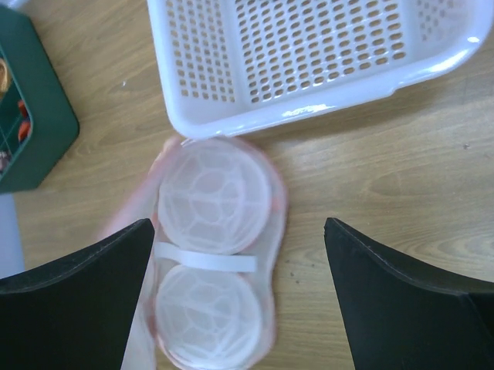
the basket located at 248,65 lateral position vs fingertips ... Right 7 mm
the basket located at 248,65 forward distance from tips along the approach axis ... 269 mm
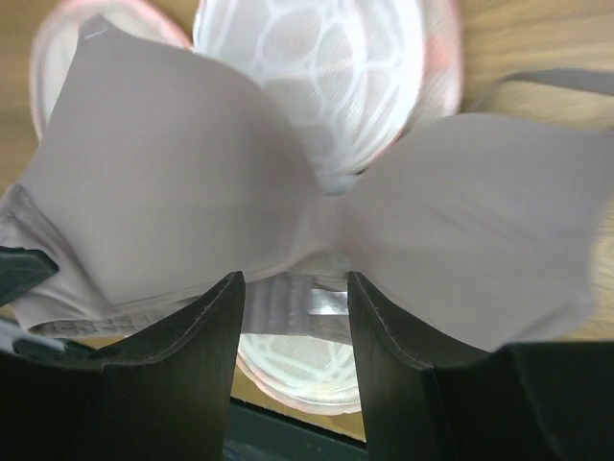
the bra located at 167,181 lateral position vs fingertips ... Left 62 mm
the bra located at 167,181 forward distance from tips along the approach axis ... 55 mm
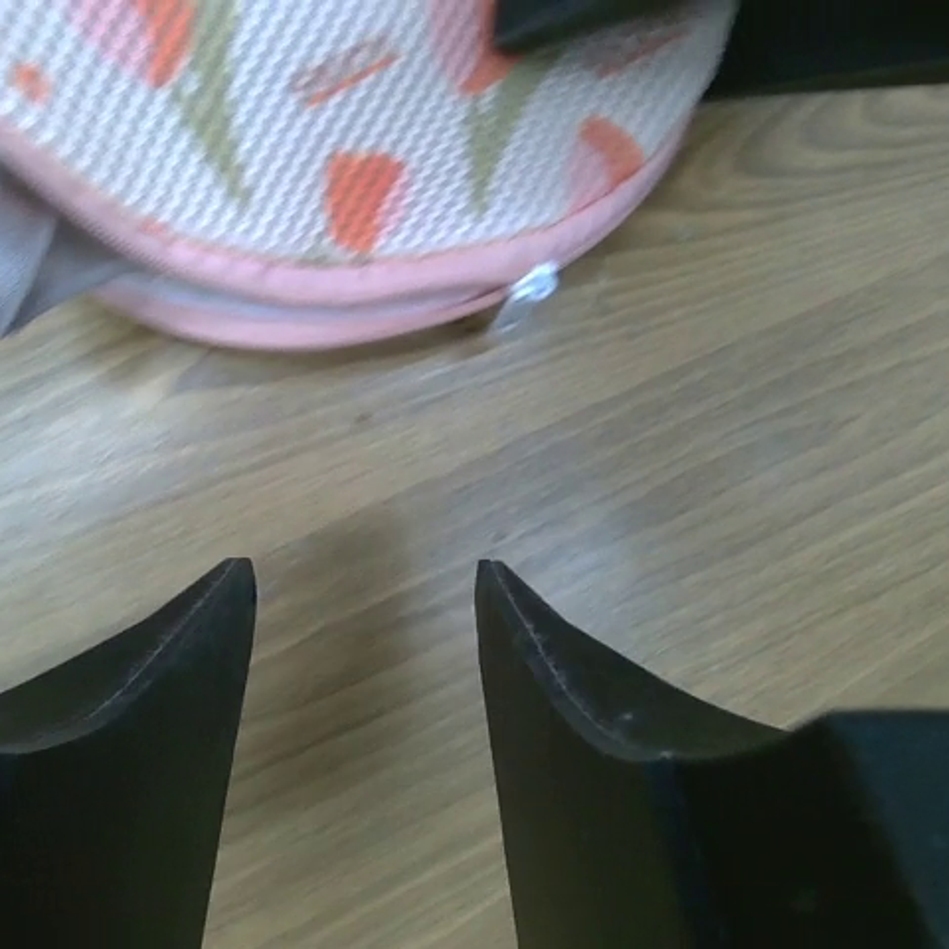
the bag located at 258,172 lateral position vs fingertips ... Left 20 mm
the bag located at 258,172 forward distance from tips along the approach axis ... 57 mm
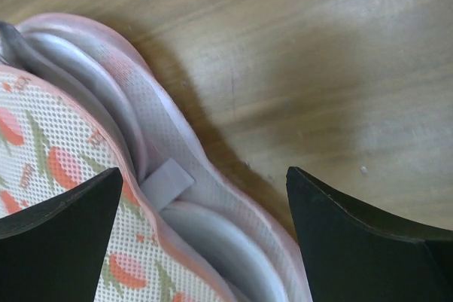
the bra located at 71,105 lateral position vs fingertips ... Left 72 mm
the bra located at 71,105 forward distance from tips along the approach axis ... 36 mm
